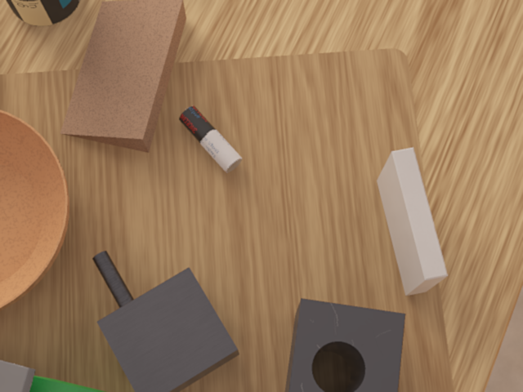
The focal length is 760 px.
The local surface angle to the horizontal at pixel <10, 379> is 54 degrees.
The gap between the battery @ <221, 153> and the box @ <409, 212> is 3.6 inches.
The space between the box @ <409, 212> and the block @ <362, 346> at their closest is 1.0 inches.
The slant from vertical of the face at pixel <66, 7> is 0 degrees.
